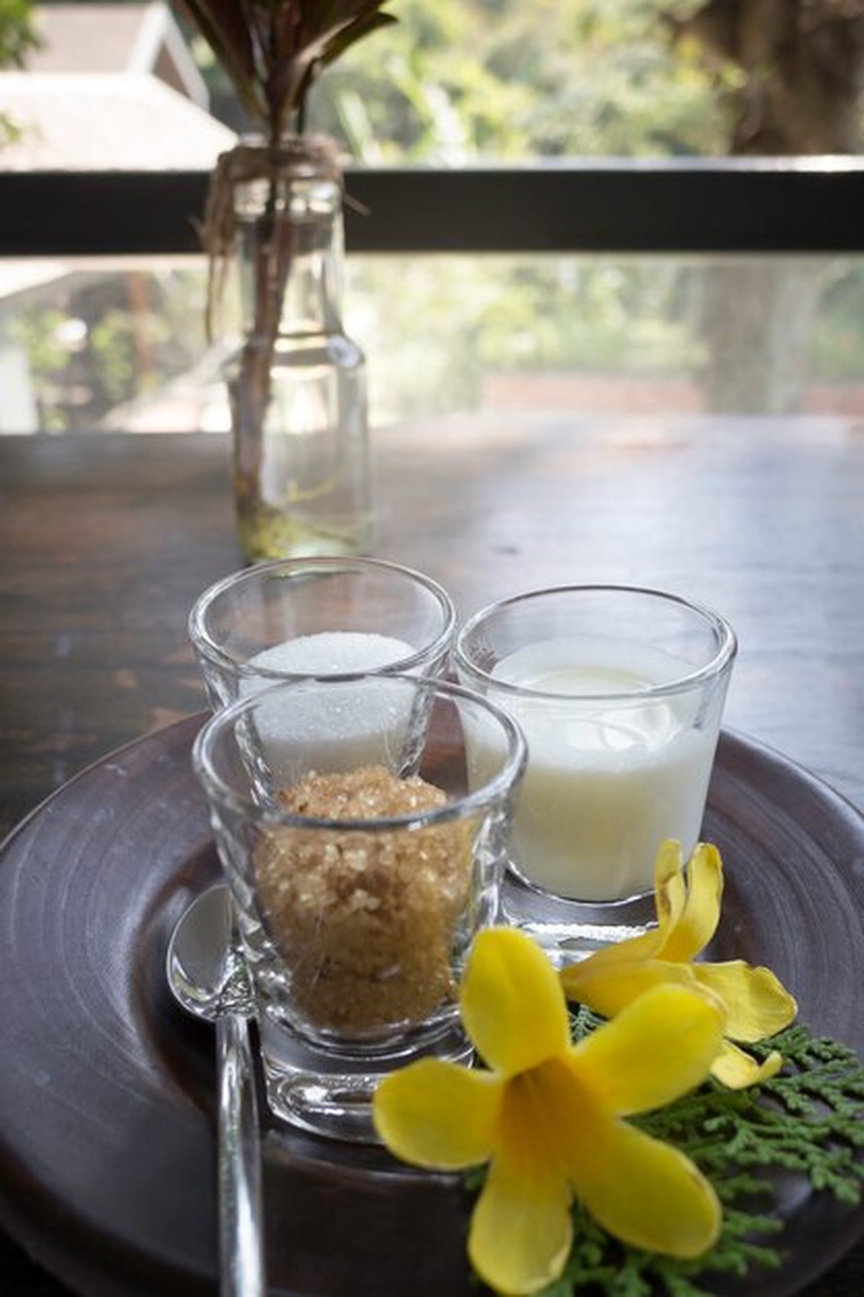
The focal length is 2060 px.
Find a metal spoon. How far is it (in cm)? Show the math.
Location: (237, 1123)
Endpoints: (208, 891), (249, 1293)
Size in the image = √((249 − 208)² + (1293 − 891)²) = 404 px
Actual size ≈ 6.2 cm
Depth = focal length × actual size / size in the image = 2060 × 6.2 / 404 = 31.6 cm
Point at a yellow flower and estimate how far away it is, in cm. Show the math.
Location: (558, 1115)
Endpoints: (463, 978), (686, 1256)
Size in the image = √((686 − 463)² + (1256 − 978)²) = 356 px
Actual size ≈ 4.7 cm
Depth = focal length × actual size / size in the image = 2060 × 4.7 / 356 = 27.2 cm
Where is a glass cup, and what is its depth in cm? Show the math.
Location: (359, 875)
Endpoints: (338, 1136), (371, 676)
Size in the image = √((371 − 338)² + (1136 − 676)²) = 461 px
Actual size ≈ 6.8 cm
Depth = focal length × actual size / size in the image = 2060 × 6.8 / 461 = 30.4 cm
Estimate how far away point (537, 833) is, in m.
0.343
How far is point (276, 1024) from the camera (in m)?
0.308
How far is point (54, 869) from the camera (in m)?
0.353
